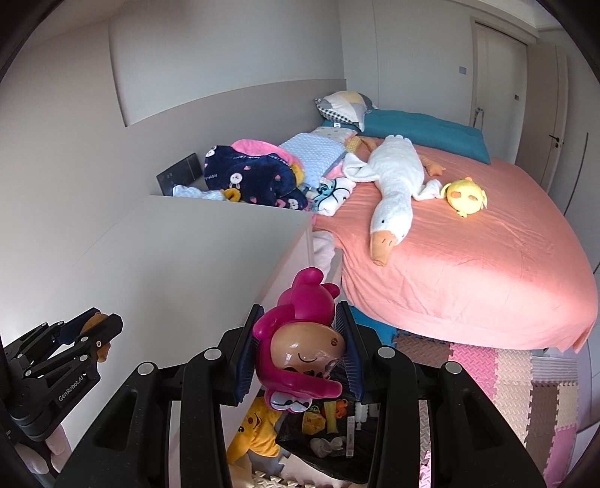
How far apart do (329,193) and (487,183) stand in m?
1.073

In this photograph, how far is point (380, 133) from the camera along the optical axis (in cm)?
150.7

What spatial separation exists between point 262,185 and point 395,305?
0.646 meters

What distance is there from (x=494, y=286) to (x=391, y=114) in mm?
1515

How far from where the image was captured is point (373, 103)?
221.5 centimetres

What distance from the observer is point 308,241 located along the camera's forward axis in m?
0.403

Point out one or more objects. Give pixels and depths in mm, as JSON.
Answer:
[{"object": "pink doll", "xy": [300, 338], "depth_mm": 90}, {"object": "bed", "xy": [469, 263], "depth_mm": 635}, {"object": "bag", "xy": [326, 443], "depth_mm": 588}]

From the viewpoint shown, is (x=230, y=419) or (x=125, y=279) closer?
(x=230, y=419)

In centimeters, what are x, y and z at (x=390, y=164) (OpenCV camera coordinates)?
(38.2, -37.4, 87.8)

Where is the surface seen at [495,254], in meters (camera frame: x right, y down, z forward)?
(0.730, 0.006, 0.634)

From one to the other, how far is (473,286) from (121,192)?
112.9cm

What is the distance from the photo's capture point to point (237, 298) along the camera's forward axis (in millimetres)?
270

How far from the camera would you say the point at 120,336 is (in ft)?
0.750

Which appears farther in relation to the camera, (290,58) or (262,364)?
(290,58)

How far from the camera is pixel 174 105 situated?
529 mm

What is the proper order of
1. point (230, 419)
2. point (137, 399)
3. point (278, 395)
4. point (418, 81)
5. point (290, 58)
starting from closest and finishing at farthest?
point (137, 399) → point (278, 395) → point (230, 419) → point (290, 58) → point (418, 81)

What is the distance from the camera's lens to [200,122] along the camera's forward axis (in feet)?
2.119

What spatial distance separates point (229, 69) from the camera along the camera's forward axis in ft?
2.208
